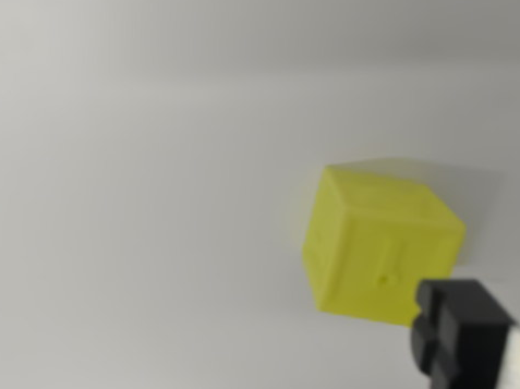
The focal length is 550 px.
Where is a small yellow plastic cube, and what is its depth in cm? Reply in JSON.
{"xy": [382, 235], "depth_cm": 24.2}
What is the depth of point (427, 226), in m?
0.240
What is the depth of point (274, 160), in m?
0.287
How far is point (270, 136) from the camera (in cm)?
28.3
